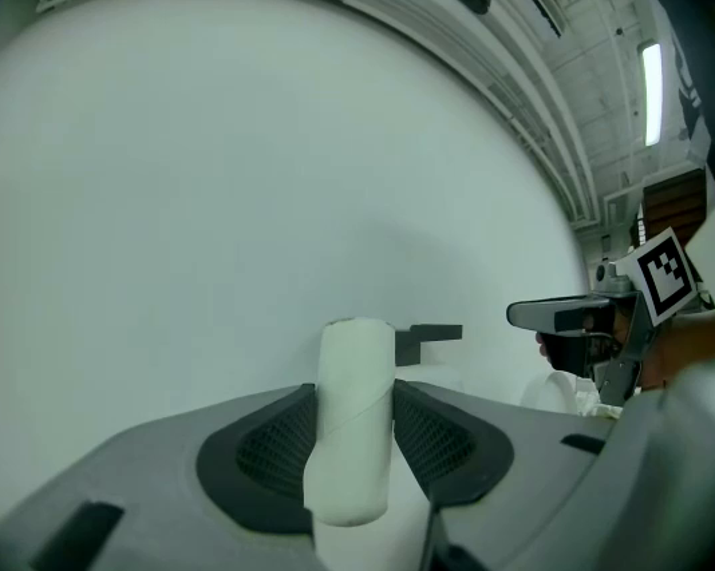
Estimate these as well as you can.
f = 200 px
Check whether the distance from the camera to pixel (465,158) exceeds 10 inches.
yes
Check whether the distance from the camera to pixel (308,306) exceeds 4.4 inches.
yes
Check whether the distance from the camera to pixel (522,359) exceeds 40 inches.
no
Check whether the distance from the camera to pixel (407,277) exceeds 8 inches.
yes
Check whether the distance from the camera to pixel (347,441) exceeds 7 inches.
no
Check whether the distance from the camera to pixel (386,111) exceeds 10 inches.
yes
